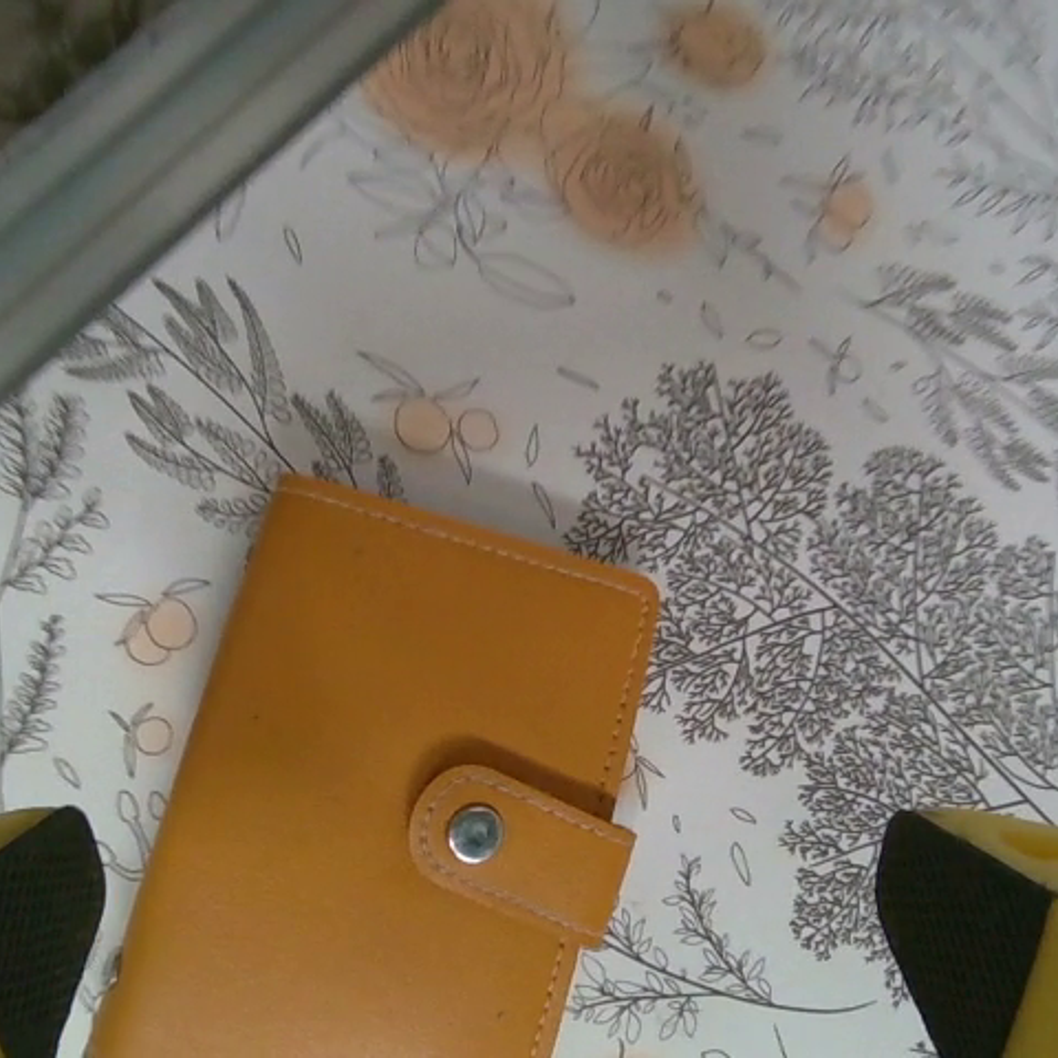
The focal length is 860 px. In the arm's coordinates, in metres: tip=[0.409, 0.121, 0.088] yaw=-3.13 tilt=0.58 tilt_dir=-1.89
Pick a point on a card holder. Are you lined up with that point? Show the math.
Card holder: pixel (402, 794)
Spot straight below the gripper: (443, 756)
Error right in the picture ≈ -0.007 m
Error up in the picture ≈ -0.006 m
Picture right, in the arm's axes = (cos(yaw), sin(yaw)) = (cos(-3.13), sin(-3.13)) = (-1.000, -0.012)
Picture up, in the arm's axes = (-sin(yaw), cos(yaw)) = (0.012, -1.000)
Move = error right × picture right + error up × picture up = -0.007 × (-1.000, -0.012) + (-0.006) × (0.012, -1.000) = (0.007, 0.006) m
Target = tip + move = (0.409, 0.121) + (0.007, 0.006) = (0.416, 0.127) m
Distance to move = √(0.007² + 0.006²) = 0.009 m
Lined up (within 0.02 m)? 0.009 < 0.02, so yes
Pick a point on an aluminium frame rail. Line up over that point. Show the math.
Aluminium frame rail: pixel (49, 221)
Spot straight below the gripper: (443, 756)
Error right in the picture ≈ -0.072 m
Error up in the picture ≈ 0.099 m
Picture right, in the arm's axes = (cos(yaw), sin(yaw)) = (cos(-3.13), sin(-3.13)) = (-1.000, -0.012)
Picture up, in the arm's axes = (-sin(yaw), cos(yaw)) = (0.012, -1.000)
Move = error right × picture right + error up × picture up = -0.072 × (-1.000, -0.012) + 0.099 × (0.012, -1.000) = (0.073, -0.098) m
Target = tip + move = (0.409, 0.121) + (0.073, -0.098) = (0.482, 0.023) m
Distance to move = √(0.073² + (-0.098)²) = 0.122 m
Lined up to begin with (within 0.02 m)? 0.122 ≥ 0.02, so no
